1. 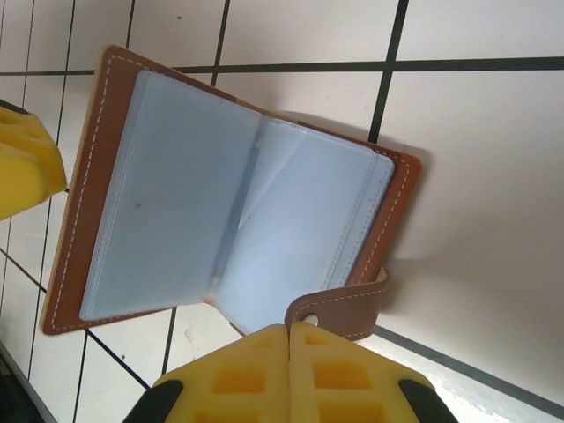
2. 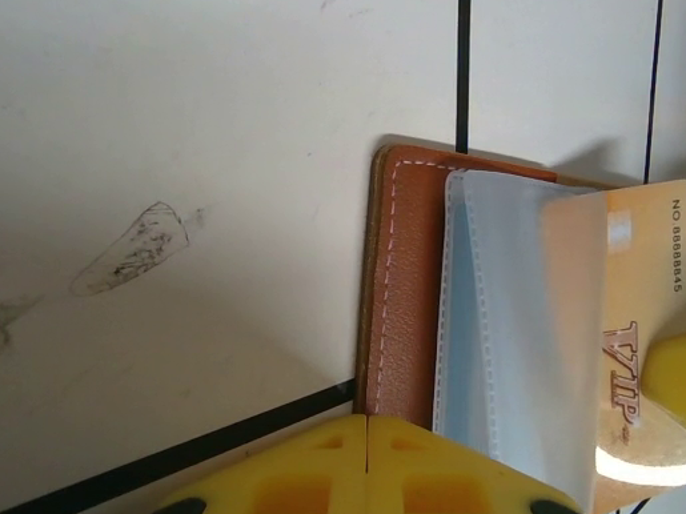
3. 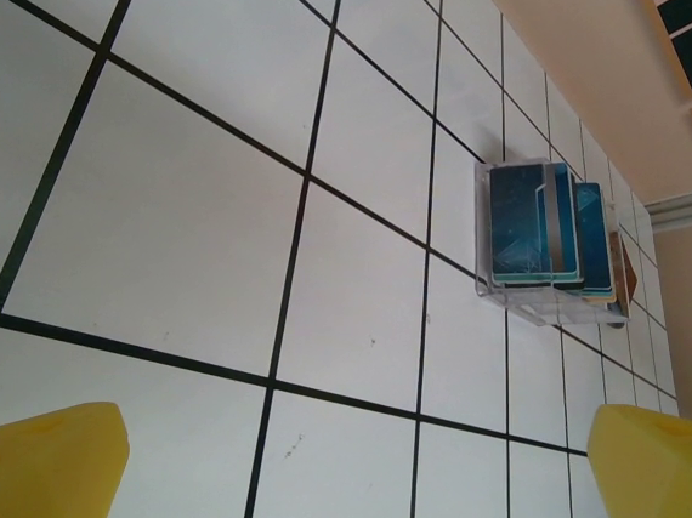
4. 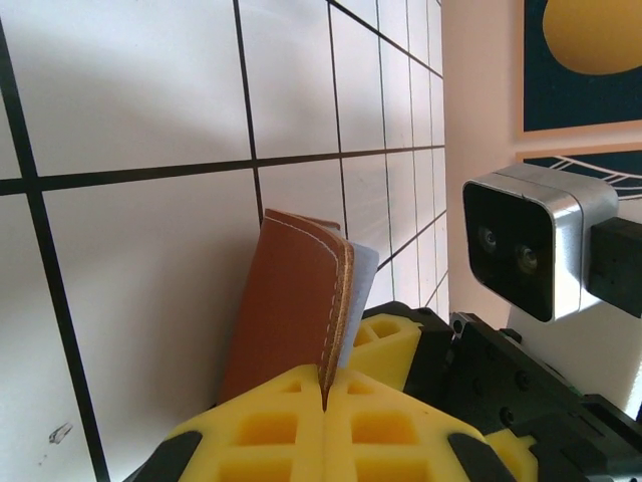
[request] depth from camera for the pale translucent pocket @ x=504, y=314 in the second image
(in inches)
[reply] 3.9 inches
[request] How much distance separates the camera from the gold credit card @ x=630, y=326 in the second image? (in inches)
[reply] 5.3 inches
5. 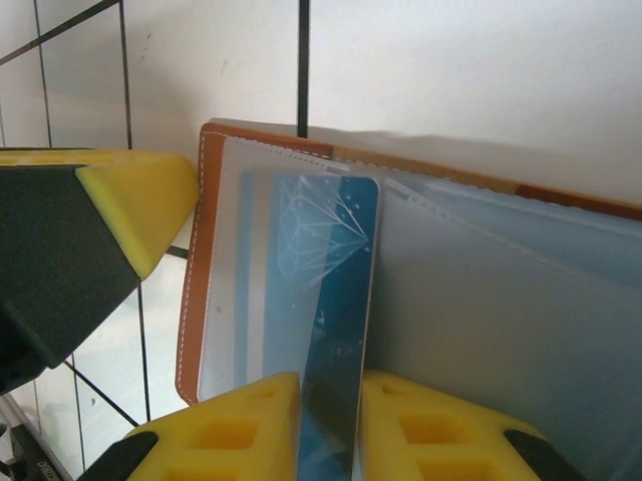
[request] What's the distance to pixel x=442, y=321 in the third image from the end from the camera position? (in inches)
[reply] 11.5 inches
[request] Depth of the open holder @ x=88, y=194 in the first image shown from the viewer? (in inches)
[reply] 4.4 inches
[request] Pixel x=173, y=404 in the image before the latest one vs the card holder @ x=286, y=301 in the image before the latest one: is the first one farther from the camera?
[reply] yes
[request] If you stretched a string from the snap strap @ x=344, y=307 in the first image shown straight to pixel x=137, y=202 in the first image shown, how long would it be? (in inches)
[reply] 3.1 inches
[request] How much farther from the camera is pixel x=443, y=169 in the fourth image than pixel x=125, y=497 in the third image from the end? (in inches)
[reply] 18.2 inches
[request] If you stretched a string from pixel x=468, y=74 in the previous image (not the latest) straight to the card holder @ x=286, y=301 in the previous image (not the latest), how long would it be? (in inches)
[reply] 24.9 inches
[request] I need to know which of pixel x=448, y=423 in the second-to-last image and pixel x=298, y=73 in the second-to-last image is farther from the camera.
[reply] pixel x=298, y=73 in the second-to-last image
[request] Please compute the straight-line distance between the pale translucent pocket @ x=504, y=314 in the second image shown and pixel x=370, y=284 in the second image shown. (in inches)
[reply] 1.1 inches
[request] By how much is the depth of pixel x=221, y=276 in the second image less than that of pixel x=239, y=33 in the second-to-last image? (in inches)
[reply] 4.1 inches
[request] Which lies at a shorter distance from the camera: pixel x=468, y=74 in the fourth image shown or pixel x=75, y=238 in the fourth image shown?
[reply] pixel x=75, y=238 in the fourth image shown
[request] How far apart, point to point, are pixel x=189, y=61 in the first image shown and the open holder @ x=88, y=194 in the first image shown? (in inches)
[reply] 4.9 inches
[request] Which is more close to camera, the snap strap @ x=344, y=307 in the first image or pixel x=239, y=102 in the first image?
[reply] the snap strap @ x=344, y=307 in the first image
